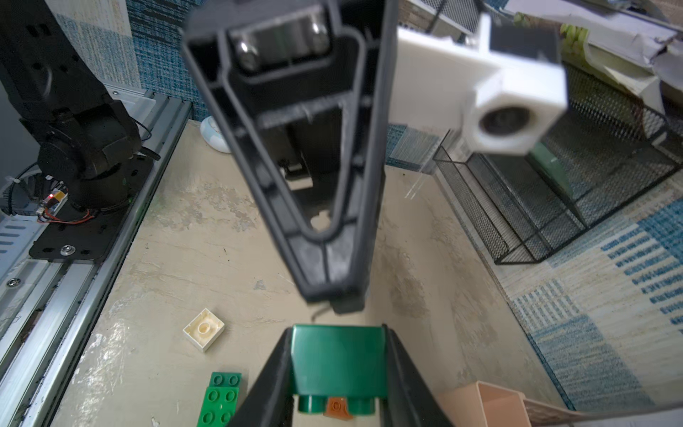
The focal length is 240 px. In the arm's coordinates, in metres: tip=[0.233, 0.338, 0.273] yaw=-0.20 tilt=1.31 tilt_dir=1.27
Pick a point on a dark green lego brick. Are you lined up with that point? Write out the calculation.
Dark green lego brick: pixel (338, 360)
Spot straight below the gripper: (339, 348)
Gap right in the image ≈ -0.004 m
Gap up in the image ≈ -0.007 m
Image right, in the arm's axes = (cos(yaw), sin(yaw)) = (cos(-0.20), sin(-0.20)) = (0.980, -0.199)
Image up, in the arm's axes = (-sin(yaw), cos(yaw)) = (0.199, 0.980)
Move = gap right × image right + gap up × image up = -0.004 × (0.980, -0.199) + (-0.007) × (0.199, 0.980) = (-0.005, -0.006) m
Target = tip + move = (0.233, 0.338) + (-0.005, -0.006) = (0.228, 0.332) m
Distance to move = √((-0.005)² + (-0.006)²) = 0.008 m
Lined up (within 0.02 m)? 0.008 < 0.02, so yes
